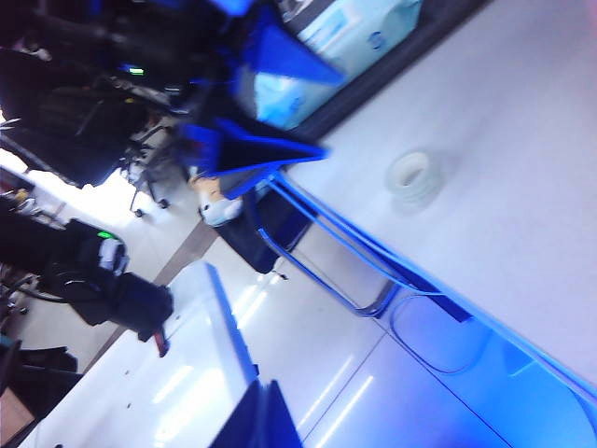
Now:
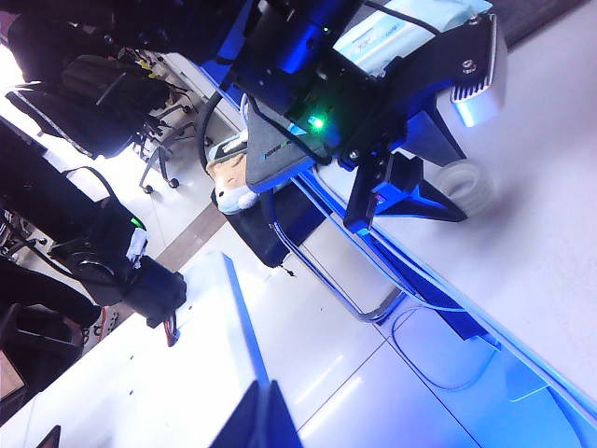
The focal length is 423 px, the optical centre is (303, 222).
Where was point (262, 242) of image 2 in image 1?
[251, 249]
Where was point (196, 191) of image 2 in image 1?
[186, 209]
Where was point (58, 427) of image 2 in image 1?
[60, 446]
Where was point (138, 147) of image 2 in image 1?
[125, 172]
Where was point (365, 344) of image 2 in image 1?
[366, 339]
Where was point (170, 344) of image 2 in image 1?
[161, 355]
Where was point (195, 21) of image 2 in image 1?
moved
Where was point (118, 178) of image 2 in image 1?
[109, 205]
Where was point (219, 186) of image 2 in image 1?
[204, 199]
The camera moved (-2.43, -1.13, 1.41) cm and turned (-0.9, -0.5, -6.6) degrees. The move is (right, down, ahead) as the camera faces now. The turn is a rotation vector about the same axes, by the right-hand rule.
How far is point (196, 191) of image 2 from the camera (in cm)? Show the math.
Match in image 1: (186, 209)
Lens distortion: small
Without the rotation = (186, 209) rotated by (0.9, 0.5, 6.6) degrees = (193, 189)
Disparity in x = 193 - 196 = -3 px, too small to triangulate
Depth by eye ≈ 255.9 cm
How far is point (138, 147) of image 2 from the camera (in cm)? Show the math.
Match in image 1: (125, 172)
Lens distortion: small
Without the rotation = (125, 172) rotated by (0.9, 0.5, 6.6) degrees = (136, 146)
Disparity in x = 136 - 138 = -2 px, too small to triangulate
Depth by eye ≈ 306.8 cm
